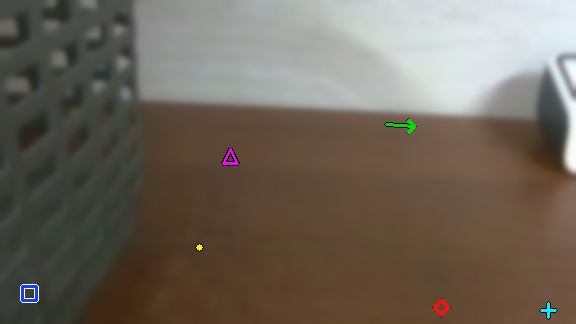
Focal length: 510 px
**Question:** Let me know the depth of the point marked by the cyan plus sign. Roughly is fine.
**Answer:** The camera is 32 cm from the point marked by the cyan plus sign.

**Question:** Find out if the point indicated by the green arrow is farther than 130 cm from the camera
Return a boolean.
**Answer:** false

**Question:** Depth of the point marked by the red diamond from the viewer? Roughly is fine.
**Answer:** 33 cm from the camera.

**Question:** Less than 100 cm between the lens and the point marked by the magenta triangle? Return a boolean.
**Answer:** true

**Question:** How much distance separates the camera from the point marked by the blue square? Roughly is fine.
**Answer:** That's 26 cm.

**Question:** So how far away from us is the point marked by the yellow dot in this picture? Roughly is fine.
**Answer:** 40 cm, roughly.

